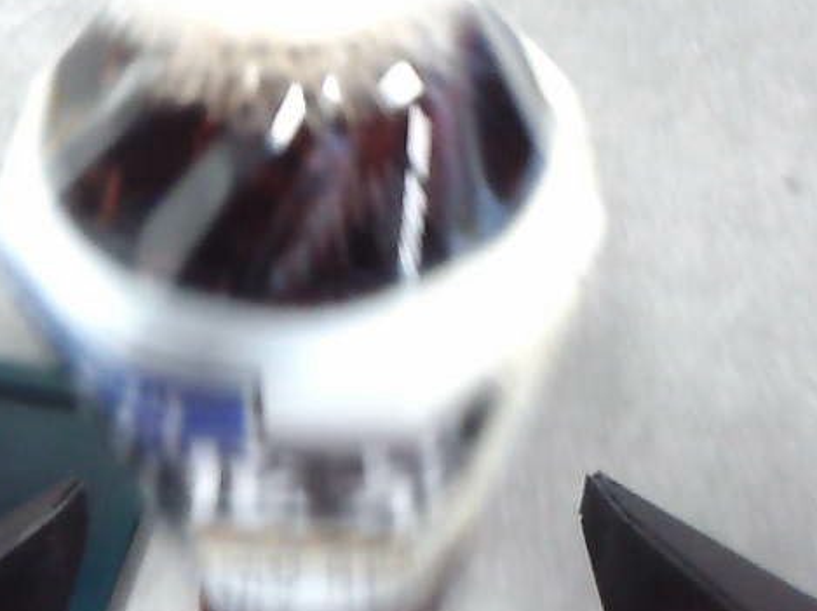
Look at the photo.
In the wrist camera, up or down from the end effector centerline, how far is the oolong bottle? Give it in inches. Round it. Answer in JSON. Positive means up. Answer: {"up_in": 2}
